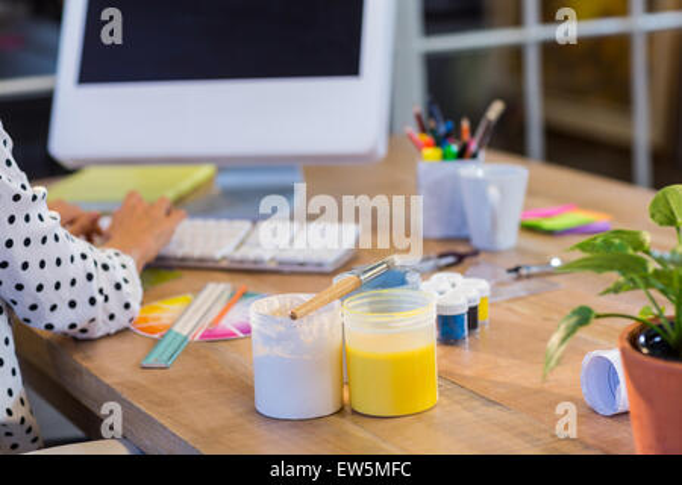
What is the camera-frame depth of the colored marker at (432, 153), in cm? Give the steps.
Edges: (420, 154), (442, 154)
Real span across the view ≈ 2.5 cm
Span in pixels = 442 − 420 = 22 px
Focal length ≈ 1440 px
Depth = focal length × real span ÷ span in pixels = 1440 × 2.5 ÷ 22 = 163.6 cm
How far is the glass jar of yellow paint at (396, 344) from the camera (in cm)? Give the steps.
Edges: (390, 288), (390, 417)
Real span across the view ≈ 10.2 cm
Span in pixels = 417 − 288 = 129 px
Depth = focal length × real span ÷ span in pixels = 1440 × 10.2 ÷ 129 = 113.9 cm
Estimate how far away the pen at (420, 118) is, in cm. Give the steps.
Edges: (416, 106), (422, 133)
Real span across the view ≈ 3.2 cm
Span in pixels = √((422 − 416)² + (133 − 106)²) = 28 px
Depth = focal length × real span ÷ span in pixels = 1440 × 3.2 ÷ 28 = 164.6 cm
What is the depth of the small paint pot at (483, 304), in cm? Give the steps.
Edges: (469, 277), (486, 321)
Real span across the view ≈ 4.4 cm
Span in pixels = √((486 − 469)² + (321 − 277)²) = 47 px
Depth = focal length × real span ÷ span in pixels = 1440 × 4.4 ÷ 47 = 134.8 cm
